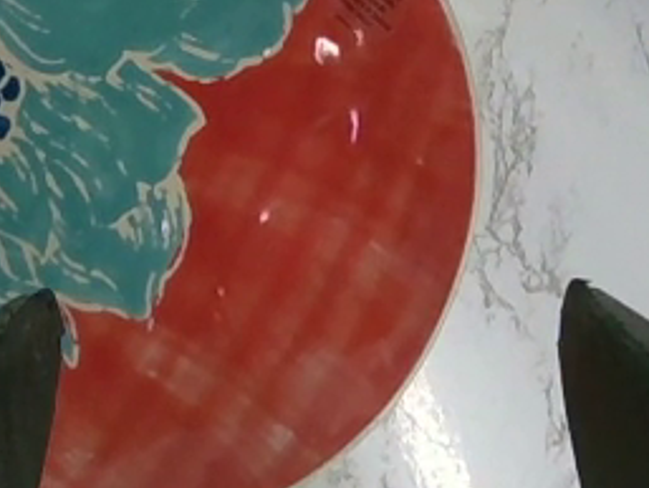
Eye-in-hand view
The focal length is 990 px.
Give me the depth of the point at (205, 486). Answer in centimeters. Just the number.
29.6
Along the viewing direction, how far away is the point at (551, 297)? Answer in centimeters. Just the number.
35.2
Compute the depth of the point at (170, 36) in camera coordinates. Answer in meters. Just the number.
0.295
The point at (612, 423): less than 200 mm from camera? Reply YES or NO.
YES
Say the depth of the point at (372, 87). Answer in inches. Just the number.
12.1
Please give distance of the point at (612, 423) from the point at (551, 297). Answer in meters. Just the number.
0.233
